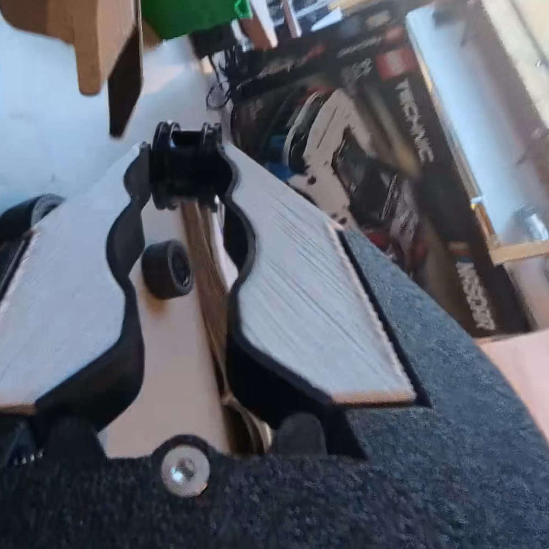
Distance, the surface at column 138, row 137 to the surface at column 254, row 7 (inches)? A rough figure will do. ~21 inches
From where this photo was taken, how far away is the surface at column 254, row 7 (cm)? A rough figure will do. Roughly 72 centimeters.
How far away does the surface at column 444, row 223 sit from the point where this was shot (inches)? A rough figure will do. I'd estimate 22 inches.
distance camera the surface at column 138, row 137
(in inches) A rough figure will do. Depth: 14 inches.
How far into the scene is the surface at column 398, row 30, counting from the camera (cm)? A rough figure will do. That's 58 centimeters.
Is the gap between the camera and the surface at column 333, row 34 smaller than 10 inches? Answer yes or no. no
